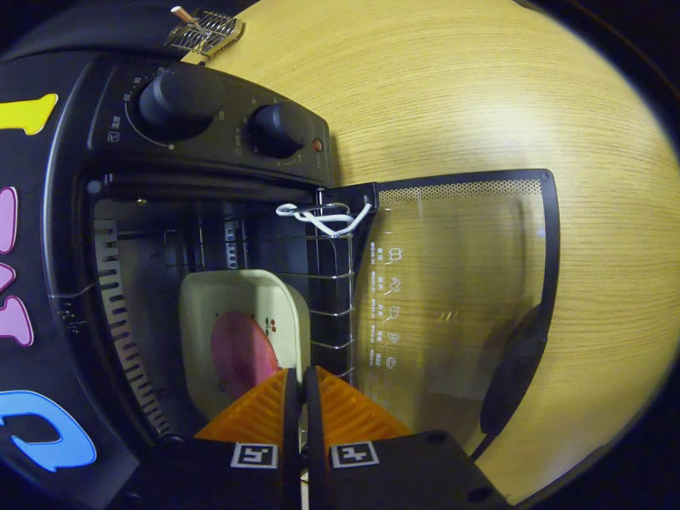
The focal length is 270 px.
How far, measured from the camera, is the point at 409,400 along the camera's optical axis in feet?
0.658

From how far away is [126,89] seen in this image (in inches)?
2.30

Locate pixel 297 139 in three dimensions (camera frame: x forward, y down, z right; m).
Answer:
(0.127, -0.068, -0.020)

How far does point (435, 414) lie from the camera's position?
18.8 centimetres

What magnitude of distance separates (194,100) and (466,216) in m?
0.170

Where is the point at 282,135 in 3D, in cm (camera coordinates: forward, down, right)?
(12.0, -6.8, -2.6)

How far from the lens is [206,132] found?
9.4 centimetres

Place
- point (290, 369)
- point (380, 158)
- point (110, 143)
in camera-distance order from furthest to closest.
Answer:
point (380, 158) > point (290, 369) > point (110, 143)

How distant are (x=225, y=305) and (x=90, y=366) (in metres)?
0.129

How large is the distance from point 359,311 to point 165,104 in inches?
8.00

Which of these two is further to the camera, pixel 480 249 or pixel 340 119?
pixel 340 119

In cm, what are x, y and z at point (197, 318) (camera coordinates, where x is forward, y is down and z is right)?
(19.6, 6.0, -11.6)

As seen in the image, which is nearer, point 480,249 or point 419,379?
point 480,249

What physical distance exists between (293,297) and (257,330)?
0.049m

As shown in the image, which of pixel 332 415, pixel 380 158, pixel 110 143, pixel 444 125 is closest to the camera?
pixel 110 143

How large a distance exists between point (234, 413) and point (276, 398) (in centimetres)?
2.3

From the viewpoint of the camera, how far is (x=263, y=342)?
165 millimetres

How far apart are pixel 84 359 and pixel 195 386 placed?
159 mm

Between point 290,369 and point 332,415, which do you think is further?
point 290,369

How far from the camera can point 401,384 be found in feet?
0.667

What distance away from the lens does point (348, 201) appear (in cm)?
16.5

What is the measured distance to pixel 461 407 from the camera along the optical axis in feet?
0.578

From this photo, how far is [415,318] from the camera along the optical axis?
0.638 ft
